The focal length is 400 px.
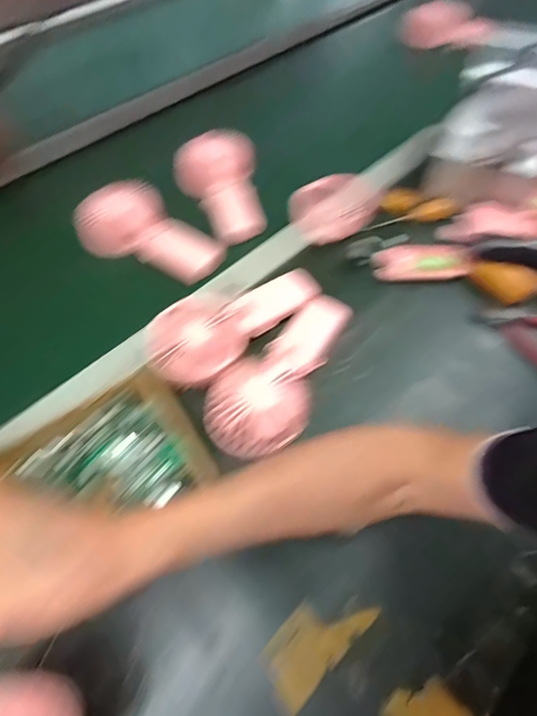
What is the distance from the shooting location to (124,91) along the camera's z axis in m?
0.89

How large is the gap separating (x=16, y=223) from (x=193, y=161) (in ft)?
1.20

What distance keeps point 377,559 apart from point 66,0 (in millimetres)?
1227

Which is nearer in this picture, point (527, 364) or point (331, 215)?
point (527, 364)

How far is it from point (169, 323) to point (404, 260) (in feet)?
0.96

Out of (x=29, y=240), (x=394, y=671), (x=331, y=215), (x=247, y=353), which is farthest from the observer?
(x=29, y=240)

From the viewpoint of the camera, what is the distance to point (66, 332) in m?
0.72

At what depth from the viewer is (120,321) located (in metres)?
0.78

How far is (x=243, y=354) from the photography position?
40.3 centimetres

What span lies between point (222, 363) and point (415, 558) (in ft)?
0.81

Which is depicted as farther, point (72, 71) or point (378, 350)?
point (72, 71)

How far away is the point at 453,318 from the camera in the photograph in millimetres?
464

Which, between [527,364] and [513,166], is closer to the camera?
[527,364]

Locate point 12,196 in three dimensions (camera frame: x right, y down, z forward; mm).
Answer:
(-442, -280, 667)

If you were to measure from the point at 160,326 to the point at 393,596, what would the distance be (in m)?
0.32

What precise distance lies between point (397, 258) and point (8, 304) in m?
0.63

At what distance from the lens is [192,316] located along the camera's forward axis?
1.326 ft

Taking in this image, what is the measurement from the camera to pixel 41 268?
0.70m

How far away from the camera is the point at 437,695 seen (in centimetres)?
29.8

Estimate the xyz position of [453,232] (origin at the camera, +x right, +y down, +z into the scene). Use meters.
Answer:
(0.236, -0.161, 0.514)

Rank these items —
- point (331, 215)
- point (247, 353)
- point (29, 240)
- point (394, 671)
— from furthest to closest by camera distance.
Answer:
point (29, 240) > point (331, 215) > point (247, 353) > point (394, 671)

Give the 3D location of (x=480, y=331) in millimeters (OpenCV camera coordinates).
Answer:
(238, -30, 456)

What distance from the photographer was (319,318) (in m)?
0.42
